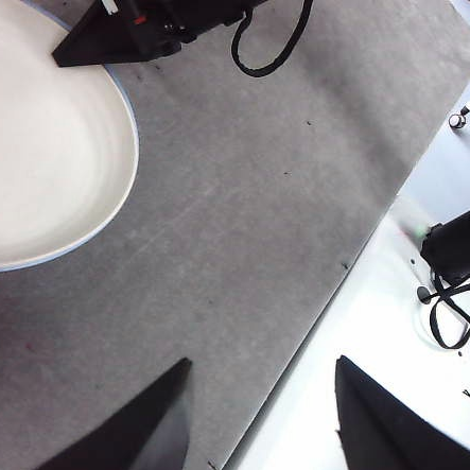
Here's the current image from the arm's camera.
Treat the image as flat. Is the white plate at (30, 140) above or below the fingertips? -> Above.
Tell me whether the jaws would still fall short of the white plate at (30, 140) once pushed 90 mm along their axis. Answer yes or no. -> Yes.
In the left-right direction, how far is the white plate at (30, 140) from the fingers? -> Left 15.1 cm.
